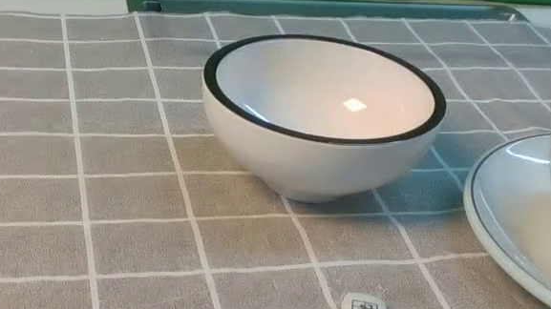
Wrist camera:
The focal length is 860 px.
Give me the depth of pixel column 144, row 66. The depth is 51.2 cm.
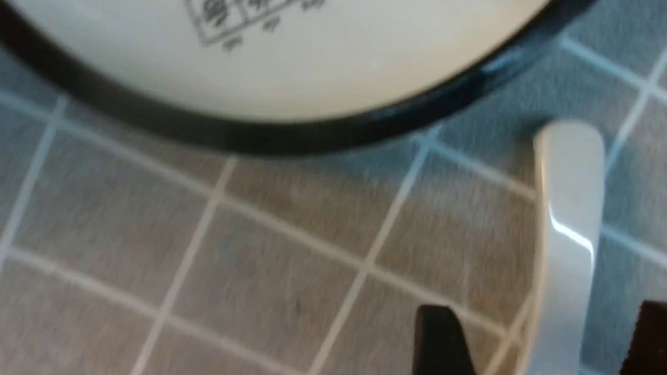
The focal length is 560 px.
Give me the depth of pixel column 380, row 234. The depth is 15.9 cm.
